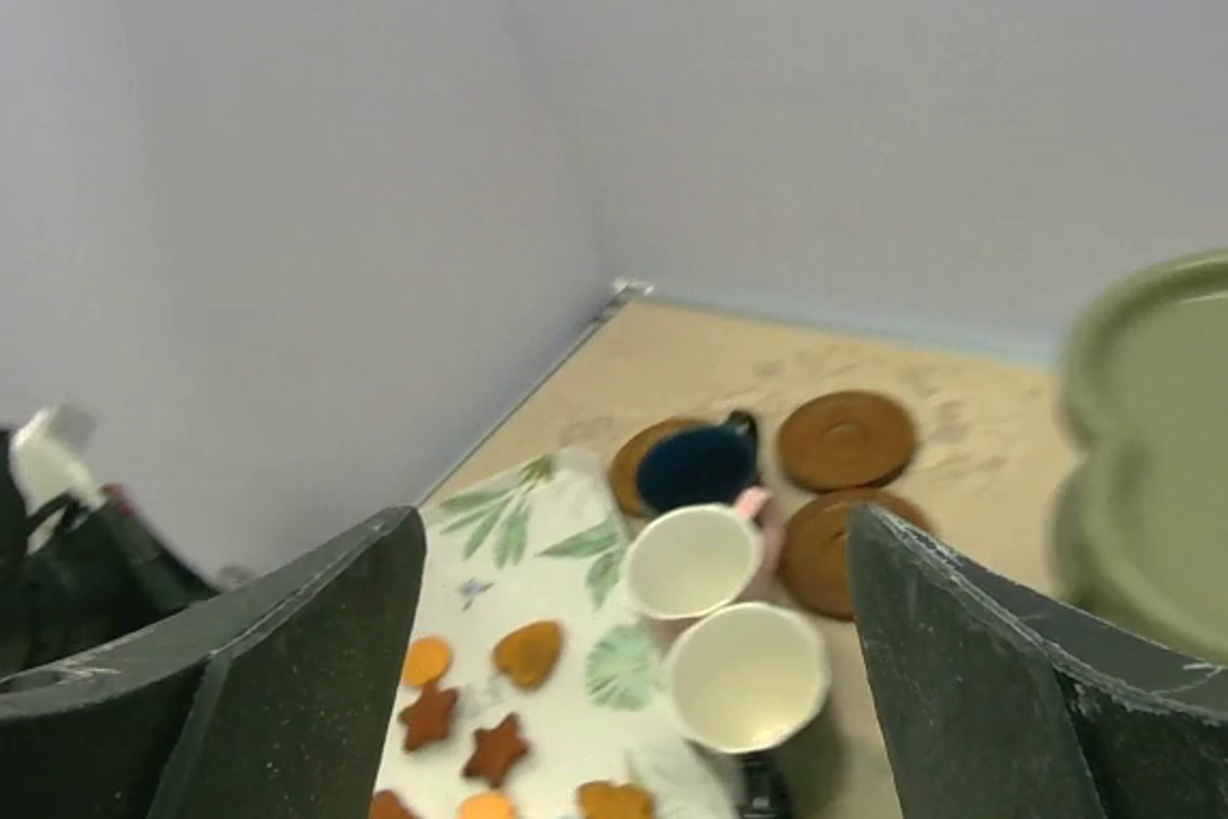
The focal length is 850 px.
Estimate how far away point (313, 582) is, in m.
0.106
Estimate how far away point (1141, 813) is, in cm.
6.2
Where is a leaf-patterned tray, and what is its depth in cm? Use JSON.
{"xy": [526, 549], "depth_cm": 69.0}
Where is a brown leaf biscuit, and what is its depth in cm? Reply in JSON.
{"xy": [502, 745], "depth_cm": 54.6}
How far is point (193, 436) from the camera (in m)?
0.679
